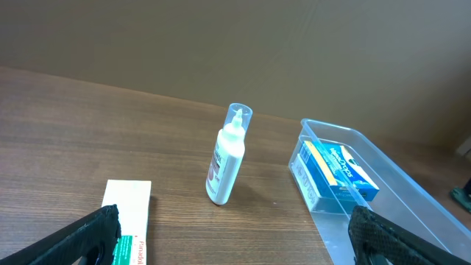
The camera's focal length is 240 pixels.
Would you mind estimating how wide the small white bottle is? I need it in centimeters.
3.7
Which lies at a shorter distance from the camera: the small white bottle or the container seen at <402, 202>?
small white bottle
